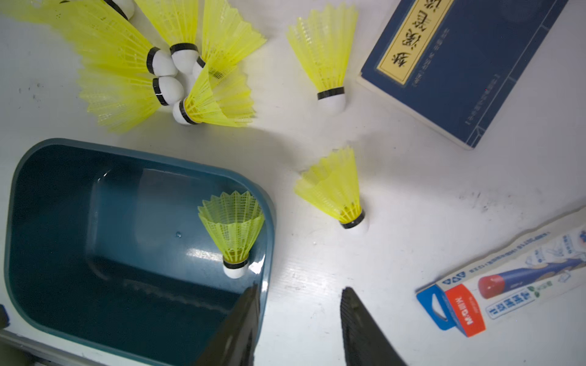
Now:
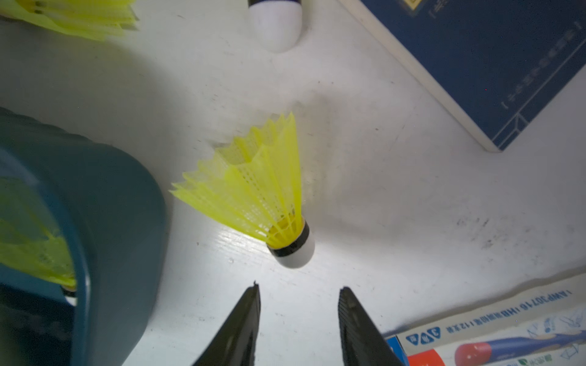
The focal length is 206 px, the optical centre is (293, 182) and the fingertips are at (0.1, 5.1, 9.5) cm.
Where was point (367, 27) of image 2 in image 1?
[380, 95]
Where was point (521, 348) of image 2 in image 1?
[525, 276]
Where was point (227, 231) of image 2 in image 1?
[311, 223]
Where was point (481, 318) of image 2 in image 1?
[492, 260]
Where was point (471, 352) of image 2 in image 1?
[489, 283]
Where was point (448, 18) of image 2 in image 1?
[424, 84]
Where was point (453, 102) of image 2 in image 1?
[436, 125]
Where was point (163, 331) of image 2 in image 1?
[271, 301]
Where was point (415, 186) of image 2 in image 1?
[426, 178]
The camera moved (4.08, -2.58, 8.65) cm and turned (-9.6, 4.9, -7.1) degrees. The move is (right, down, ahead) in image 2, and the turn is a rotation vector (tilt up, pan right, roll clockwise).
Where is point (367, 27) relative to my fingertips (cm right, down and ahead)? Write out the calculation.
Same point in image 1: (380, 95)
Lens distortion: small
Without the rotation = (380, 95) rotated by (9.6, -4.9, 7.1) degrees = (379, 66)
Shift in y = 66 - 27 = 39 px
Pixels from centre = 66 - 182 = -116 px
Depth = (focal length * move down - pixels from centre * move ahead) / shift = (206 * (-2.58) - (-116) * 8.65) / 39 = (-531.48 - (-1003.4)) / 39 = 471.92 / 39 = 12.1 cm
Right of the camera ~ 4.3 cm
Down from the camera ~ -8.5 cm
Offset = (right, down, depth) - fingertips = (4.3, -8.5, 12.1) - (0.1, 5.1, 9.5) = (4.2, -13.6, 2.6) cm
If I closed now, would that point be between the fingertips? no
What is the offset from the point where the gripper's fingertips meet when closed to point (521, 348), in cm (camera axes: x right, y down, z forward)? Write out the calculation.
Same point in image 1: (525, 276)
Lens distortion: small
Without the rotation = (525, 276) rotated by (9.6, -4.9, 7.1) degrees = (467, 254)
Shift in y = 254 - 348 = -94 px
Pixels from centre = 254 - 182 = 72 px
Depth = (focal length * move down - pixels from centre * move ahead) / shift = (206 * (-2.58) - 72 * 8.65) / (-94) = (-531.48 - 622.8) / (-94) = -1154.28 / (-94) = 12.3 cm
Right of the camera ~ 13.7 cm
Down from the camera ~ 9.3 cm
Offset = (right, down, depth) - fingertips = (13.7, 9.3, 12.3) - (0.1, 5.1, 9.5) = (13.6, 4.2, 2.8) cm
If I closed now, would that point be between the fingertips? no
